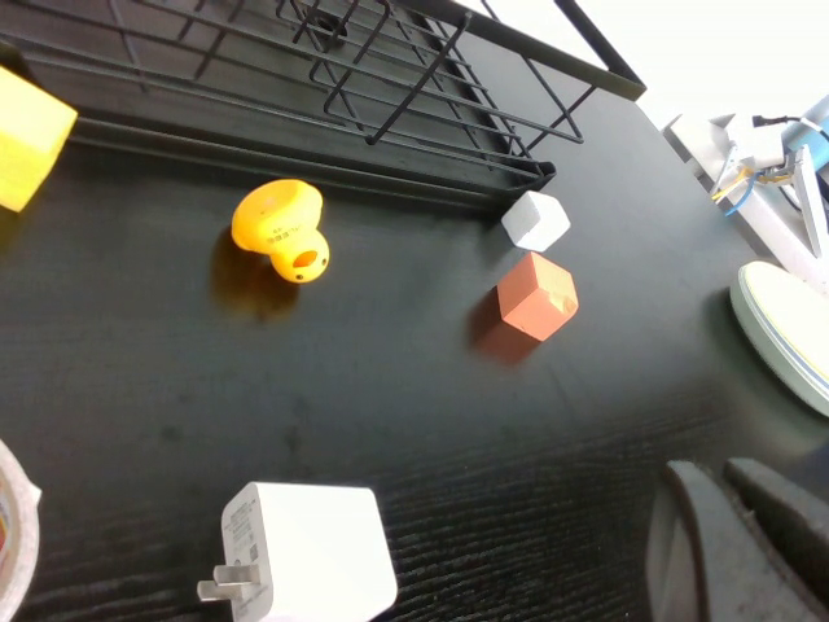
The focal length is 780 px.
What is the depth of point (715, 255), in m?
0.874
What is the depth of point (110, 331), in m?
0.317
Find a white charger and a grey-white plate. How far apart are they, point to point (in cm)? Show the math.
White charger: at (305, 551), depth ≈ 26.8 cm
Grey-white plate: at (784, 325), depth ≈ 76.5 cm
Difference in the image plane ≈ 40.6 cm
Depth difference = 76.5 − 26.8 = 49.7 cm
Distance = √(difference in the image plane² + depth difference²) = √(40.6² + 49.7²) = 64.2 cm
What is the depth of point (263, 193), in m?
0.386
